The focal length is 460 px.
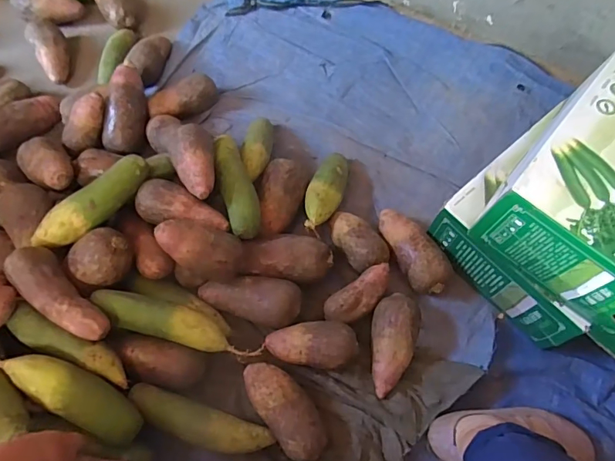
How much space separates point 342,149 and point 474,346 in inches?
17.30

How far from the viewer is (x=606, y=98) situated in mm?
613

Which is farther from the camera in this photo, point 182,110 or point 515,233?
point 182,110

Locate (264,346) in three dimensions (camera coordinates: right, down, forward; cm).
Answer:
(-6.7, 18.0, 70.7)

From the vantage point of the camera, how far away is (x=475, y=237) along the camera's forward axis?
0.68m

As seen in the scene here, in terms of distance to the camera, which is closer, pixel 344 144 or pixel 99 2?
pixel 344 144

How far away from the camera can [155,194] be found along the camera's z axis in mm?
728

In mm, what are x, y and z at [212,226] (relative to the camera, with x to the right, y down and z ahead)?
(-152, -7, 727)

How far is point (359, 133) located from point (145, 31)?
1.824 feet

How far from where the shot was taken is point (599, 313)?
0.60 metres

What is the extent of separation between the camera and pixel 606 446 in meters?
0.68

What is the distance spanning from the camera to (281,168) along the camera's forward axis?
0.81 metres

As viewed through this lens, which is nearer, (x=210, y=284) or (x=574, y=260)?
(x=574, y=260)

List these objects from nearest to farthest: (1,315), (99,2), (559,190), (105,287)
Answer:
(559,190), (1,315), (105,287), (99,2)

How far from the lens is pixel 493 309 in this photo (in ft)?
2.52

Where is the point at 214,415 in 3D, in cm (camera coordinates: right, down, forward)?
(-13.3, 26.6, 65.6)

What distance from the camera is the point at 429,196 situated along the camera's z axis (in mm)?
855

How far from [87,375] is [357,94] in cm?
72.7

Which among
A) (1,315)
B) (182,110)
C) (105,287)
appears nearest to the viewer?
(1,315)

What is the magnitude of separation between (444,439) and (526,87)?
2.360ft

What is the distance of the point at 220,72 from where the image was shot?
1.01 metres

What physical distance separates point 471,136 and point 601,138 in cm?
33.0

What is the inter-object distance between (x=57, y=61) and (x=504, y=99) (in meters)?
0.93
